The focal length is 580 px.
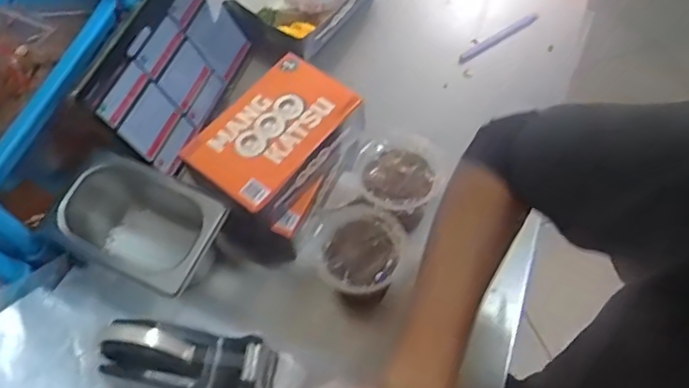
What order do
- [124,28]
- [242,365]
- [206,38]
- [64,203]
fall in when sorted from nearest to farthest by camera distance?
[242,365] < [64,203] < [124,28] < [206,38]

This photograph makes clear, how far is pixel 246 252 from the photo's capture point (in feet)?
2.265

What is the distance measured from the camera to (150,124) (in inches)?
26.66

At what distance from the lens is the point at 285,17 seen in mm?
828

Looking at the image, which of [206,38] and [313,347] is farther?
[206,38]

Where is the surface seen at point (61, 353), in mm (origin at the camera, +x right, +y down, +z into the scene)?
(-281, 158, 578)

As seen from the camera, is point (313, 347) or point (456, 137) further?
point (456, 137)

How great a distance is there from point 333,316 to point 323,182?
15.8 centimetres

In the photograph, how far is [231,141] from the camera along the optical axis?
60.0 cm

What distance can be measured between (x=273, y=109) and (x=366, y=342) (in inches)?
11.23

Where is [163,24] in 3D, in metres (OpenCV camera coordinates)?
(-0.212, -0.197, 0.682)

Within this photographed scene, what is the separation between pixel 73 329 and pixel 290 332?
0.229 meters

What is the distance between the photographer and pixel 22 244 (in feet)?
2.037

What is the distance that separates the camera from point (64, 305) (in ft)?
1.938

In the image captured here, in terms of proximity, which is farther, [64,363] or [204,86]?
[204,86]

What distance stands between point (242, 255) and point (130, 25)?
0.946 ft

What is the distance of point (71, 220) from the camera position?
624 millimetres

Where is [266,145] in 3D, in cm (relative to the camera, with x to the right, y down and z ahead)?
(-8.0, -5.0, 60.0)

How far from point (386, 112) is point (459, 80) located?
0.106 metres

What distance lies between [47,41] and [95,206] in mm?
187

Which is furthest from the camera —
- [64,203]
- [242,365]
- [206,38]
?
[206,38]

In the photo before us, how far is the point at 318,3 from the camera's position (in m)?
0.827

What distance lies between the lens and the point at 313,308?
2.250 ft
